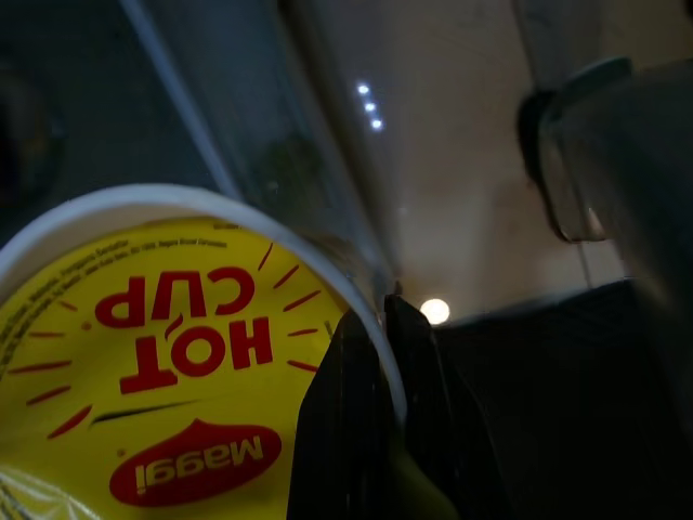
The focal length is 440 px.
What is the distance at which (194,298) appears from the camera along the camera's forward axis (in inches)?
3.99

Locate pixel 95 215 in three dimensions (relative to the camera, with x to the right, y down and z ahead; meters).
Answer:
(-0.047, -0.008, 0.081)

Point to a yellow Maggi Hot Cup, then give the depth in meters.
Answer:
(164, 379), 0.102 meters

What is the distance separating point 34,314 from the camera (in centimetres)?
9.5

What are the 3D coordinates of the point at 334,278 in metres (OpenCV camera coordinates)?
(-0.003, 0.003, 0.081)

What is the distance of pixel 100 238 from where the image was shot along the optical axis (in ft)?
0.307

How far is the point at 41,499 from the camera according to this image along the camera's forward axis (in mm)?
97

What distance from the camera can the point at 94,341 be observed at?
9.7 cm

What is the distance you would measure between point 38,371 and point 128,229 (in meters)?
0.037

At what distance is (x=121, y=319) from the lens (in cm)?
9.8

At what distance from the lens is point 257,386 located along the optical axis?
10.5cm

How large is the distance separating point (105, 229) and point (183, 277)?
0.019 meters

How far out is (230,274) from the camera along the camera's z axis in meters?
0.101

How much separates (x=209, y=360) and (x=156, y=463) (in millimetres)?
26

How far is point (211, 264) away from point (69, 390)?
0.041m
